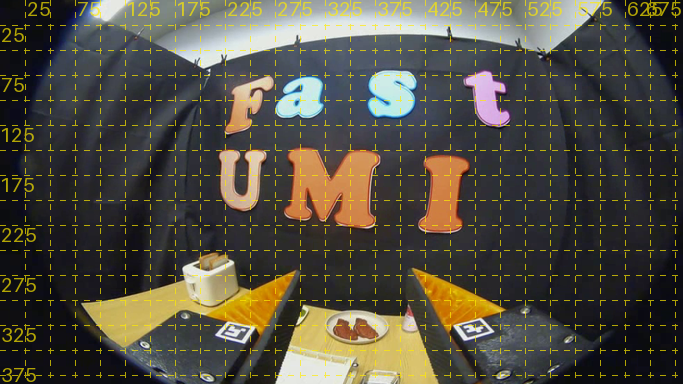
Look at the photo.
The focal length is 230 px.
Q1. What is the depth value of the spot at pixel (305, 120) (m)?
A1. 0.855

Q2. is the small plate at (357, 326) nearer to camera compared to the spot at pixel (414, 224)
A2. Yes.

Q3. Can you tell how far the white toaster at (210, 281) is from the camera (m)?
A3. 0.604

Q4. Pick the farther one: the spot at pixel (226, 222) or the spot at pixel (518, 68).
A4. spot at pixel (226, 222)

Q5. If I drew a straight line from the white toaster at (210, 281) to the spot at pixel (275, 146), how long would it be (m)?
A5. 0.640

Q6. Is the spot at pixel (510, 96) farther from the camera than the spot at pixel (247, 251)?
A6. No.

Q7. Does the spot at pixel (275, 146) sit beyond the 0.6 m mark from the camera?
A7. Yes.

